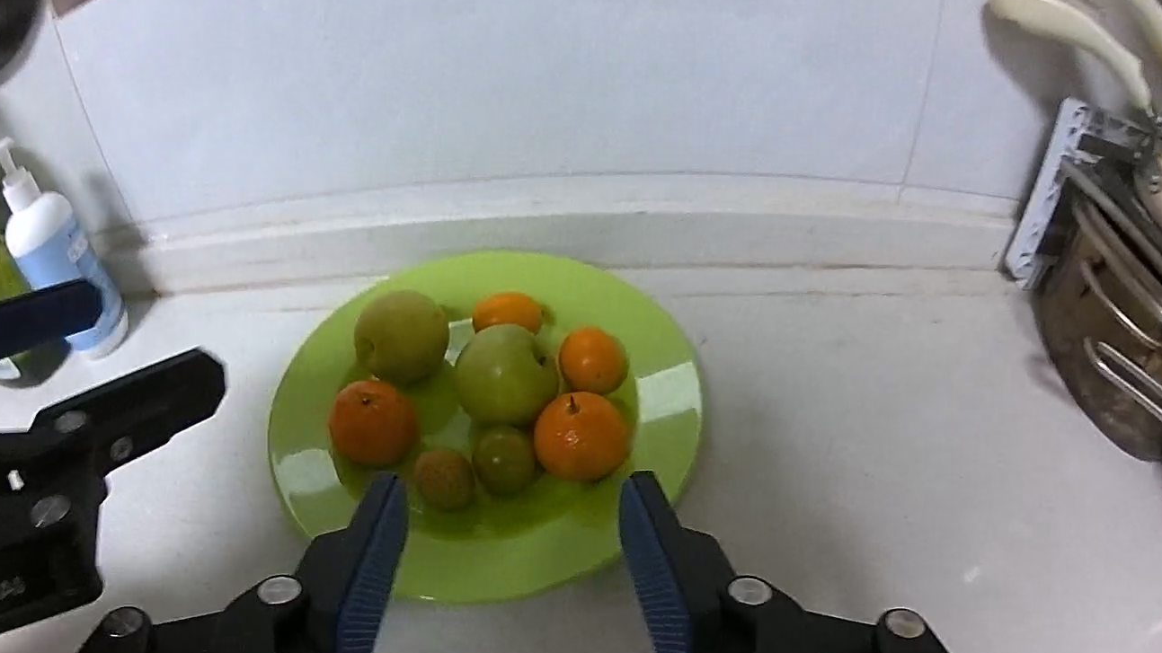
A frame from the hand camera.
> Suppose a haze effect is added that grows stronger toward the top of the picture; which of the small green fruit seen at column 503, row 457 or the white pump bottle seen at column 57, row 249 looks hazier?
the white pump bottle
> Would a robot be mistaken if it reported that the small green fruit seen at column 503, row 457 appears left of the white pump bottle seen at column 57, row 249 in the camera image?
yes
> If this photo were rotated 180 degrees, would the small green fruit seen at column 503, row 457 end up to the left or right of the white pump bottle seen at column 57, row 249?
left
